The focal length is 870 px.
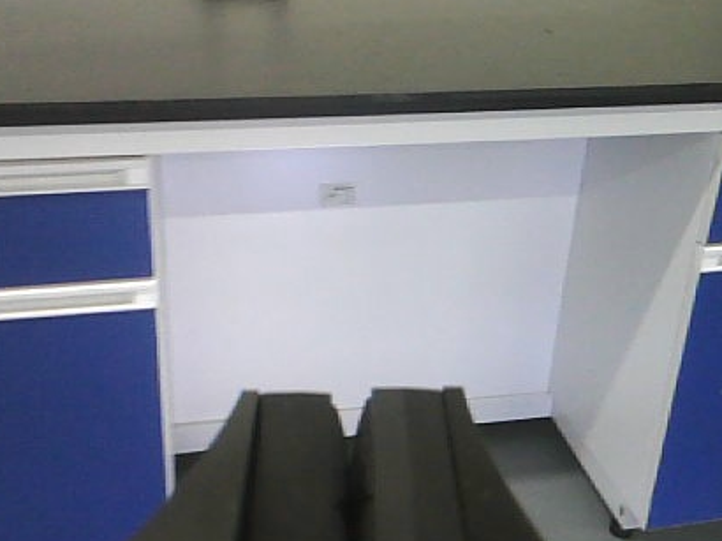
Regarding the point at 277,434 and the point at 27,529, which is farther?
the point at 27,529

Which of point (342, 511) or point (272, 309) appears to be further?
point (272, 309)

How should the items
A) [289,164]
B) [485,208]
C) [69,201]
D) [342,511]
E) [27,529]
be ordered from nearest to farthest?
[342,511] → [69,201] → [27,529] → [289,164] → [485,208]

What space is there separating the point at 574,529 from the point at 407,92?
854 millimetres

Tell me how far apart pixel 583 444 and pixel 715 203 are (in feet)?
1.880

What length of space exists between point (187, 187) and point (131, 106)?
443mm

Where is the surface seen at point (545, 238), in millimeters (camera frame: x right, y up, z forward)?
(314, 54, 1487)

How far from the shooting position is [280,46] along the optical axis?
3.607 ft

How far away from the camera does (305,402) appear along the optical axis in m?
0.116

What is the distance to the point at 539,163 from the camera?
1.420m

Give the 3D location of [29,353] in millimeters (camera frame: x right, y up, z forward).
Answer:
(-382, -95, 1003)

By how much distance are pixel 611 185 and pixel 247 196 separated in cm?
56.2

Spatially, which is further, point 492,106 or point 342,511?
point 492,106

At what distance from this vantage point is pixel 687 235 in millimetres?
1151

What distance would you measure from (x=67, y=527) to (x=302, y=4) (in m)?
0.834

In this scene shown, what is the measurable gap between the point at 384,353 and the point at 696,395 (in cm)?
52.1

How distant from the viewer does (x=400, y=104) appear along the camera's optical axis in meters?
0.931

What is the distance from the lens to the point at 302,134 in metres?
0.931

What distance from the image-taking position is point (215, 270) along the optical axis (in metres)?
1.389

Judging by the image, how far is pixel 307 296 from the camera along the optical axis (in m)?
1.445

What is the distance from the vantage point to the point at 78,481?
1.090m

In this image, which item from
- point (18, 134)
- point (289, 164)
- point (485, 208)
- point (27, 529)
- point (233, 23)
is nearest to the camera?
point (18, 134)

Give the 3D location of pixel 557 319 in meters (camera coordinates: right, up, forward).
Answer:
(0.352, -0.088, 1.573)
